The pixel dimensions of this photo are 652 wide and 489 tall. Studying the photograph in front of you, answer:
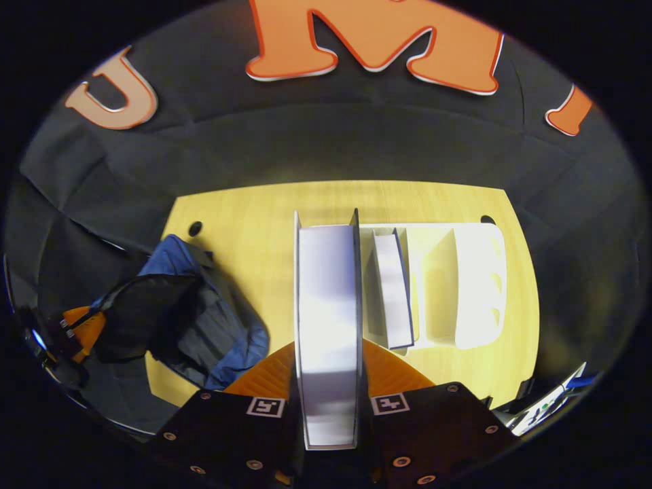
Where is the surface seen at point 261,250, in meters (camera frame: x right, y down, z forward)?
(-0.168, 0.016, 0.545)

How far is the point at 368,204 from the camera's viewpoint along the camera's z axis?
575 millimetres

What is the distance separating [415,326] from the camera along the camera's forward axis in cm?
42.5

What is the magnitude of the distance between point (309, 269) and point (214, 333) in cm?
42.2

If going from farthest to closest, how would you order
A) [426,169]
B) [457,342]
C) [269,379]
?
[426,169], [457,342], [269,379]

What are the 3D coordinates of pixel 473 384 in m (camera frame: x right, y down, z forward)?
(0.374, 0.392, 0.334)

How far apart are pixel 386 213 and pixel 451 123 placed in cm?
31.9

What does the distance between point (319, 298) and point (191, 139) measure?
1.468 feet

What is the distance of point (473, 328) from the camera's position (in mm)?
278

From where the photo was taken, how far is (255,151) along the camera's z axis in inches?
17.12

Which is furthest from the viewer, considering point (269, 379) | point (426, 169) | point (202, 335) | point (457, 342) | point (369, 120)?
point (426, 169)

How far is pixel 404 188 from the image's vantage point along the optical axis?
0.587m

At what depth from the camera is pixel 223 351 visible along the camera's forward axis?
398 mm

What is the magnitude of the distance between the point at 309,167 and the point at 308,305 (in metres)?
0.475

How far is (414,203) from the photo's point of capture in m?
0.566

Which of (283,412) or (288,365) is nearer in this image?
(283,412)

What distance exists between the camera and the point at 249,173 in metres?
0.535

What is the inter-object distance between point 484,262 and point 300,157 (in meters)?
0.457

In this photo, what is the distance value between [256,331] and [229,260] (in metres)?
0.233

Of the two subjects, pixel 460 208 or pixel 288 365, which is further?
pixel 460 208

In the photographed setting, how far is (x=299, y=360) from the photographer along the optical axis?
106 millimetres

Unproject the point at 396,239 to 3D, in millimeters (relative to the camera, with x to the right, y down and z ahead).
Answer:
(93, -8, 275)

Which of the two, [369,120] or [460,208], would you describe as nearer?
[369,120]
